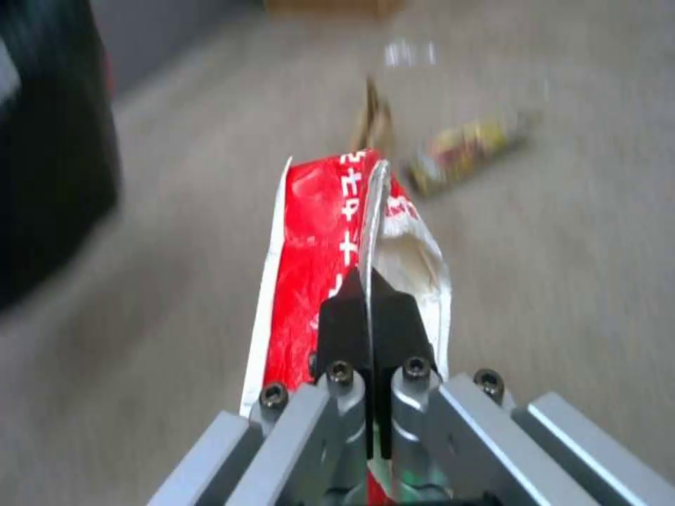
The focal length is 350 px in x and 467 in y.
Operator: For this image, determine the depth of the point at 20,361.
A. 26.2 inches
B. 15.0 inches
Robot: B
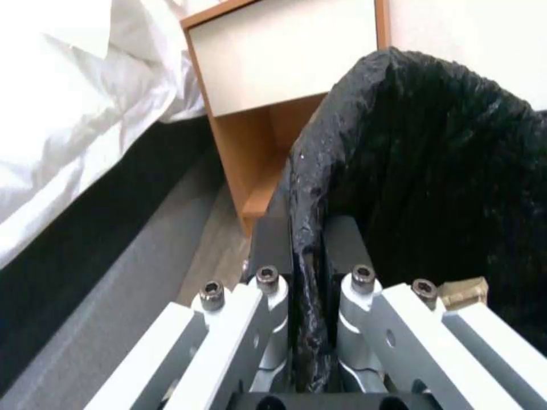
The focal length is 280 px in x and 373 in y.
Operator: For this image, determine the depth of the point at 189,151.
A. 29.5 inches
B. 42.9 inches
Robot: A
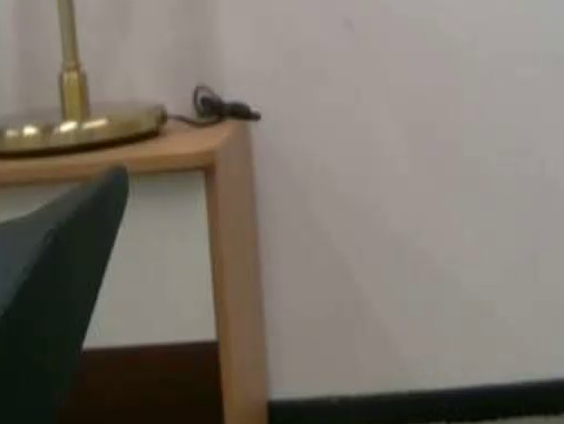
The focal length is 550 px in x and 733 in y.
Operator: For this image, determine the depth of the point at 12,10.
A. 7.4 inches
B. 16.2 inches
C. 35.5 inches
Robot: C
